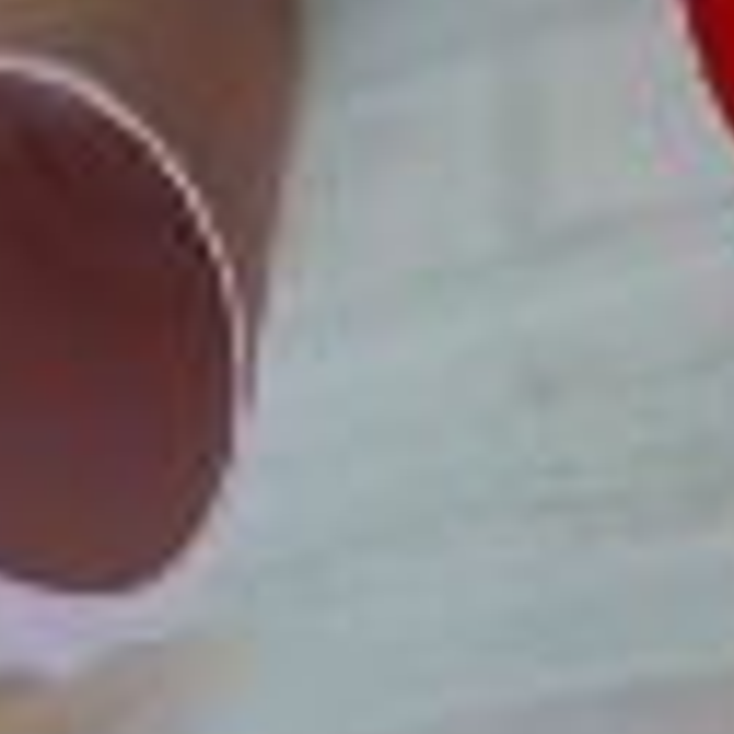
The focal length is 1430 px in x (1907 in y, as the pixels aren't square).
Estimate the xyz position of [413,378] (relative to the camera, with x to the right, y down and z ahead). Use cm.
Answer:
(1.2, 0.2, 37.6)

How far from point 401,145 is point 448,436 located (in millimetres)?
66

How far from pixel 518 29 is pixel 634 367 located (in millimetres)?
79

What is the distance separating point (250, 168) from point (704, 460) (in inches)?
6.47

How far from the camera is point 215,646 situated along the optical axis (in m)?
0.41

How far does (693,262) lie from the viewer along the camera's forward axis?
14.14 inches

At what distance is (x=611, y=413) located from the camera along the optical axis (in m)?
0.38

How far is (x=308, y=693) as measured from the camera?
16.29 inches

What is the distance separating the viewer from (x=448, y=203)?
13.93 inches

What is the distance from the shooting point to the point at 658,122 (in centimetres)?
34.0

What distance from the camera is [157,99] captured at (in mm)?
244

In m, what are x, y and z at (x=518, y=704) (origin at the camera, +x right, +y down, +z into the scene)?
(0.043, 0.073, 0.411)

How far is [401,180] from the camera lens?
350 millimetres

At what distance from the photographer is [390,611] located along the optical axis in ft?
1.32

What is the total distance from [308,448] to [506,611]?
6.7cm

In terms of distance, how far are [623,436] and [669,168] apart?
60 mm

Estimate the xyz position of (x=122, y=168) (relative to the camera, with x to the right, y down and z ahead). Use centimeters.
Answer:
(-5.5, -3.4, 33.1)

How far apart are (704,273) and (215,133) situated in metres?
0.15
